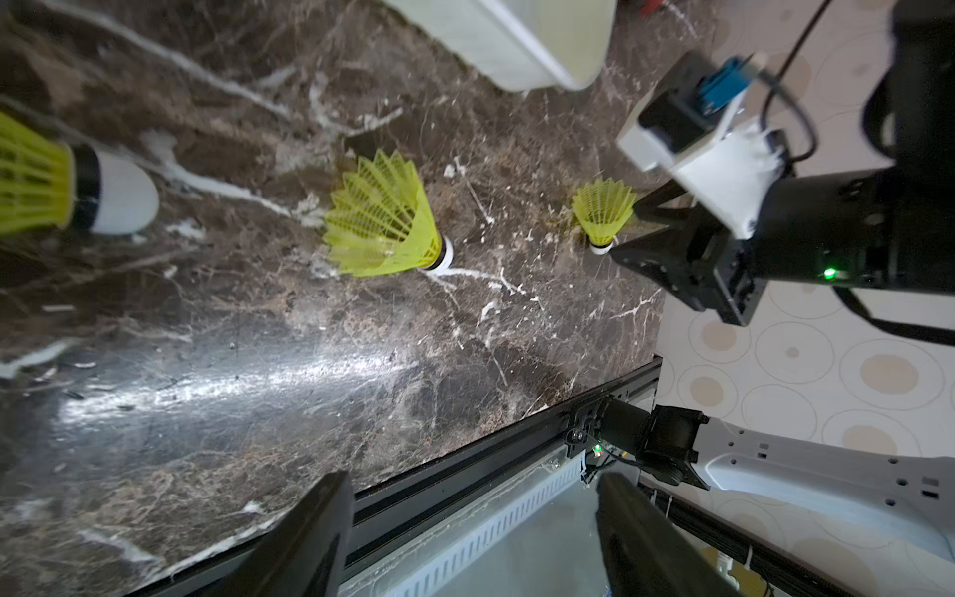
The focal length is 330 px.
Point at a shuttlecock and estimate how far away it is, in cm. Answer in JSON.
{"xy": [605, 200], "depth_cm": 36.9}
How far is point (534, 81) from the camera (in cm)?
22.8
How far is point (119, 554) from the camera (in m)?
0.15
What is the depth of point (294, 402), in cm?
19.3
